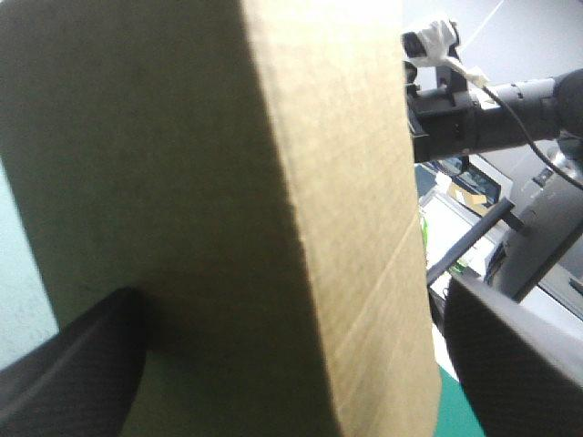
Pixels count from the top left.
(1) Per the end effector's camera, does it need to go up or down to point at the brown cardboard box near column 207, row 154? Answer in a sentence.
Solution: Judging by the wrist camera, the tool tip reaches alignment with the brown cardboard box near column 207, row 154 by moving up.
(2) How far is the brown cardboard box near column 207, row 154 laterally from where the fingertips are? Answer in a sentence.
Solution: The off-center distance of the brown cardboard box near column 207, row 154 from the gripper centerline is 1.8 cm left.
